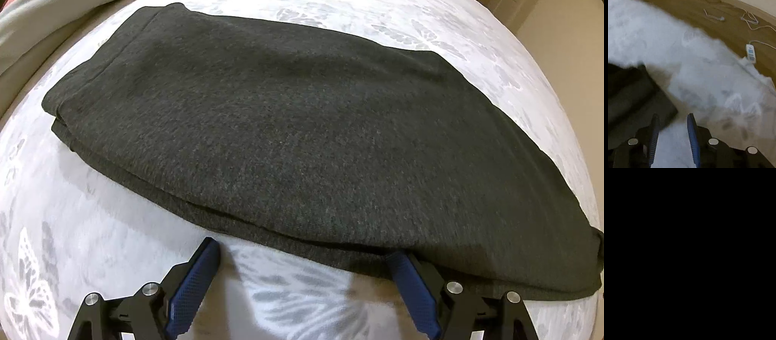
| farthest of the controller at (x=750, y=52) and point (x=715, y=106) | The controller at (x=750, y=52). |
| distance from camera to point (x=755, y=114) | 13.8 cm. |
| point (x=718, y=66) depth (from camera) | 18.5 cm. |
